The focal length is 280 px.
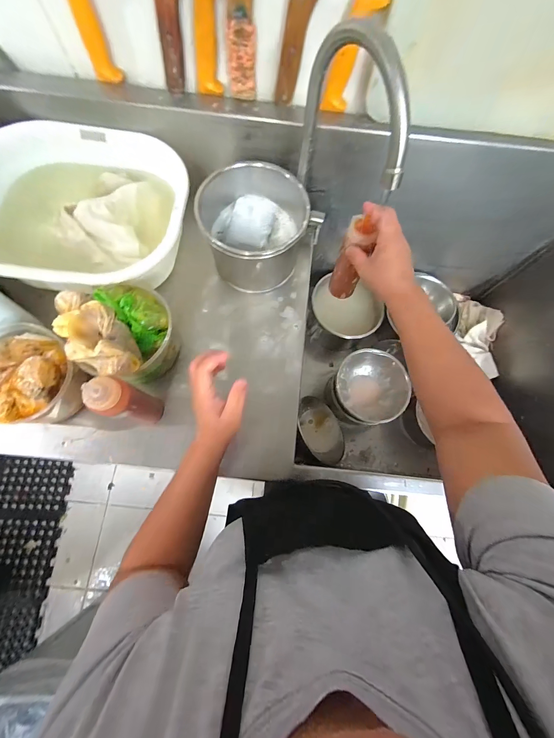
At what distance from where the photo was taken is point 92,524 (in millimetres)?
1117

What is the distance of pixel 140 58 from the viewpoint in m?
0.449

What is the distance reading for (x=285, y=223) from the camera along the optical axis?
520 mm

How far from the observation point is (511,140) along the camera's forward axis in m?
0.489

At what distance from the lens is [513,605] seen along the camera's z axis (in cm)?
17.4

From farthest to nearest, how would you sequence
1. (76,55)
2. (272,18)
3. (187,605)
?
(76,55)
(272,18)
(187,605)

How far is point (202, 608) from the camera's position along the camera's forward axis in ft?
0.701

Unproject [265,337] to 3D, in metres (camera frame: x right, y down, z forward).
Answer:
(-0.021, -0.057, 0.509)

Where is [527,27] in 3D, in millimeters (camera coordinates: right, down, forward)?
(340, -465, 384)

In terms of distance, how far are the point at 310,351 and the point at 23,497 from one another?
1.284 m

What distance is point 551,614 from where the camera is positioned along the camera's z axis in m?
0.163

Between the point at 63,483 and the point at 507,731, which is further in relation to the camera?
the point at 63,483

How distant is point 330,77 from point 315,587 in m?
0.641

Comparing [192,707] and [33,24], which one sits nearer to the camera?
[192,707]

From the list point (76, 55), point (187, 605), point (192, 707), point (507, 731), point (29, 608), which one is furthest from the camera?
point (29, 608)

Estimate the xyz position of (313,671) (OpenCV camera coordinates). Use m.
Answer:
(0.022, 0.184, 0.172)

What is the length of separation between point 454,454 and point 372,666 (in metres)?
0.215

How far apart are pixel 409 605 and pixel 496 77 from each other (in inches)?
27.58

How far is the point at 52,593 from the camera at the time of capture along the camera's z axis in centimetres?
103.2

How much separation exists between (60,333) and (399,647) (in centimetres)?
46.4

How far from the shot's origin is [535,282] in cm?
65.3

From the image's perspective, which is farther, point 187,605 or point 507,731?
point 187,605

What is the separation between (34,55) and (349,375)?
0.809m
